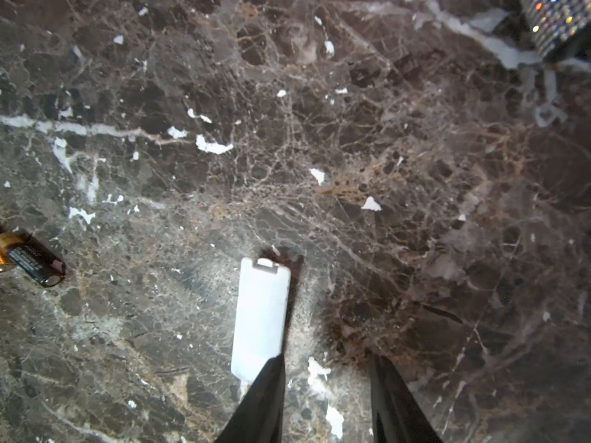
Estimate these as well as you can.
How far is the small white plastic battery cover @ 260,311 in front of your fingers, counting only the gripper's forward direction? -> Roughly 1.1 inches ahead of the tips.
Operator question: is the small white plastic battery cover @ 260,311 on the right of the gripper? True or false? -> false
